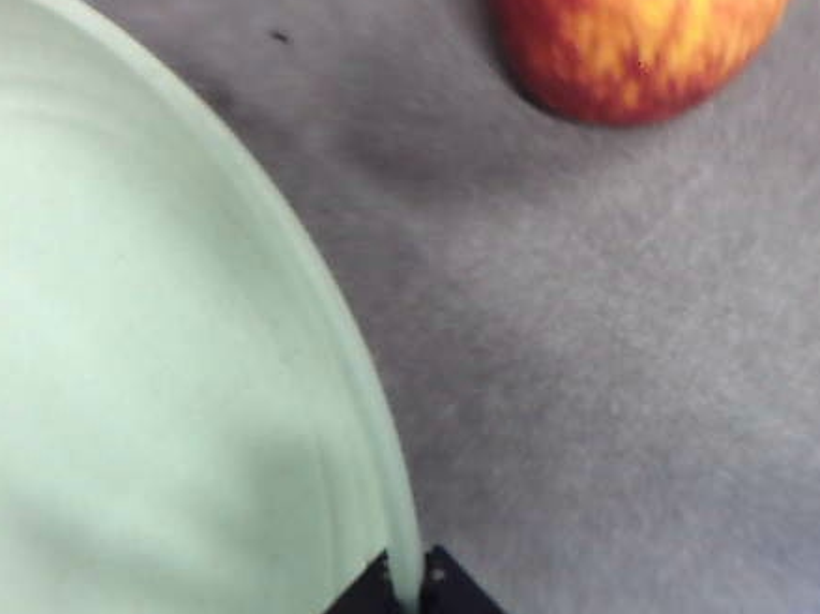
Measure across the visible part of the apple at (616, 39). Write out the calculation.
True size: about 6.2 cm
Edges: (500, 39), (766, 39)
Apparent size = 766 - 500 = 266 px
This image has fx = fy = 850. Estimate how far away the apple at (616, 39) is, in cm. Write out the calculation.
Distance = focal length * true size / apparent size = 850 * 6.2 / 266 = 19.8 cm
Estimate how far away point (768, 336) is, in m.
0.210
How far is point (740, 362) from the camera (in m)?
0.210
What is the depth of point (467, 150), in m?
0.234
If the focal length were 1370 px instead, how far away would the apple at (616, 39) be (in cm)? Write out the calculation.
Distance = focal length * true size / apparent size = 1370 * 6.2 / 266 = 31.9 cm
